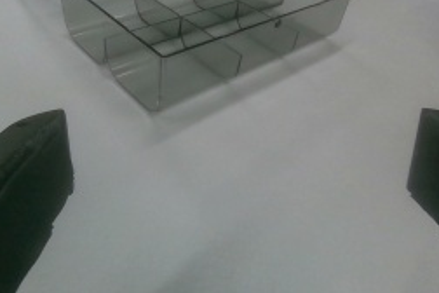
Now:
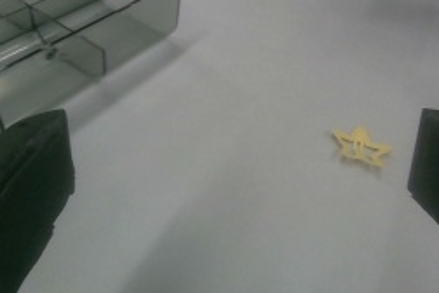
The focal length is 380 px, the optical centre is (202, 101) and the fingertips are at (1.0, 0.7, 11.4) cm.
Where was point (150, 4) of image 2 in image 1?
[318, 10]
